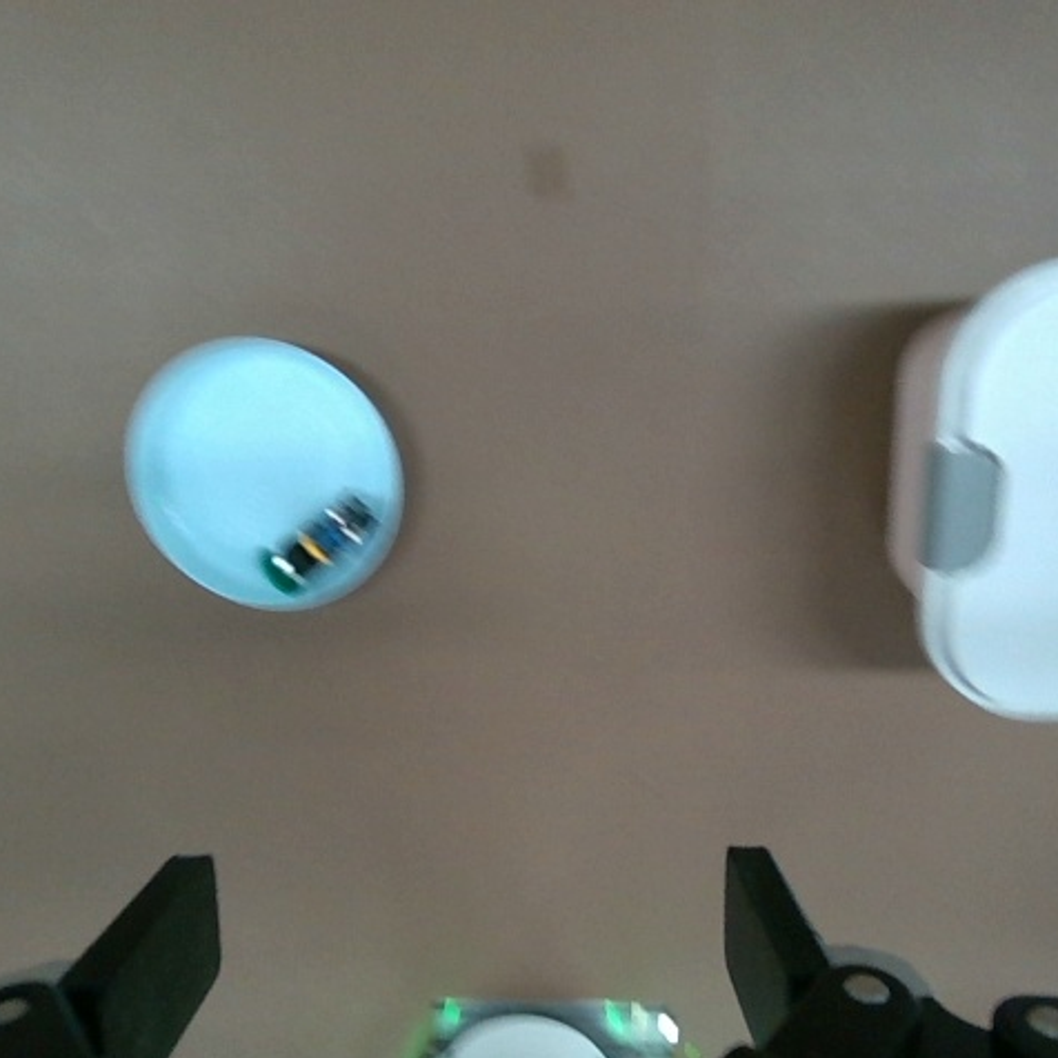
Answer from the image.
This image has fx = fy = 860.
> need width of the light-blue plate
The real-world width of the light-blue plate is close to 19.4 centimeters.
